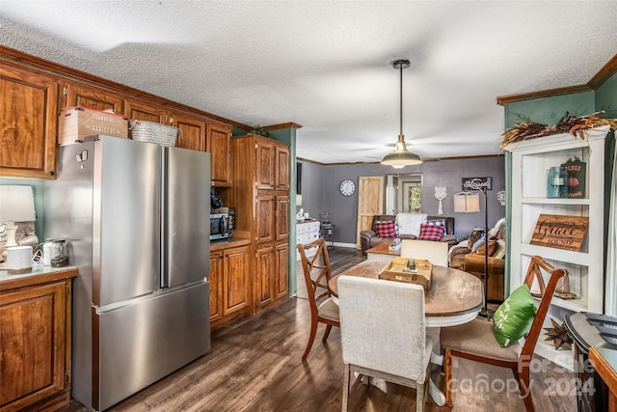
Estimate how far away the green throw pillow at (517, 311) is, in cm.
188.8
